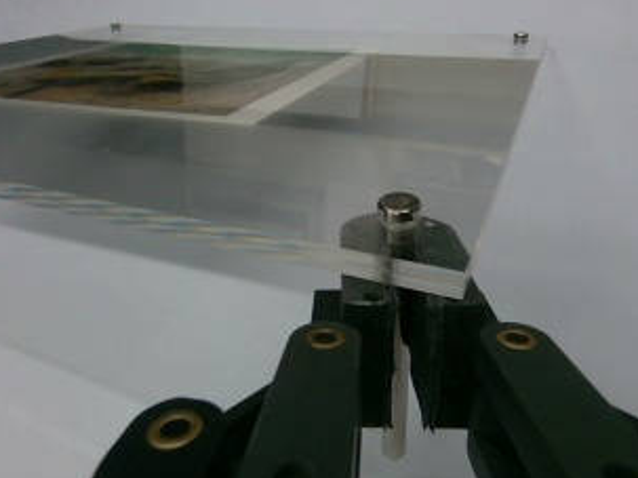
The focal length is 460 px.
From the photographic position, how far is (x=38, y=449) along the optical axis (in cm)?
15.1

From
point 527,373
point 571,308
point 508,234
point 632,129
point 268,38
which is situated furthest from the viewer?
point 268,38

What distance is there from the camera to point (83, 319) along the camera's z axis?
184 millimetres

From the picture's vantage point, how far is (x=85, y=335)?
0.178 m

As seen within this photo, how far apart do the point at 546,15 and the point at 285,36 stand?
0.169m

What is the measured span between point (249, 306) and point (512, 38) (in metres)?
0.222

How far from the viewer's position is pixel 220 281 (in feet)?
0.596

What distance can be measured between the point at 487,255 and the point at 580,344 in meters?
0.043

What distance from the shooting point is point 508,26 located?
0.892ft

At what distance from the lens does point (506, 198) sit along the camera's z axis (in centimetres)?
17.9

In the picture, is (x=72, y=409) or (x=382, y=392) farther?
(x=72, y=409)

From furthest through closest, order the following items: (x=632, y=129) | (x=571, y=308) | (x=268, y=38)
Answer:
(x=268, y=38), (x=632, y=129), (x=571, y=308)

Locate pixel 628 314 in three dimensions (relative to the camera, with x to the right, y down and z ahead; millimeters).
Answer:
(98, 24, 136)

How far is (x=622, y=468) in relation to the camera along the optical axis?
45 mm

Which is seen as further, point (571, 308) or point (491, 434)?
point (571, 308)

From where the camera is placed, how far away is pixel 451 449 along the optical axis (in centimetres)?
11.3

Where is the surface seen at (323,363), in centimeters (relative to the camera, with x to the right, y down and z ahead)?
(0.1, 1.8, 6.5)

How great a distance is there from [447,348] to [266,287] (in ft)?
0.354

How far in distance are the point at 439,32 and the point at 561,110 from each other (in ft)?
0.360

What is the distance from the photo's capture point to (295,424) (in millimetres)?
53

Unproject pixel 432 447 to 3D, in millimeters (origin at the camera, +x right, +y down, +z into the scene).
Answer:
(28, 52, 112)

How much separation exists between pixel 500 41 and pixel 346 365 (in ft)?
0.867

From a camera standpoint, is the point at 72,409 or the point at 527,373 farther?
the point at 72,409
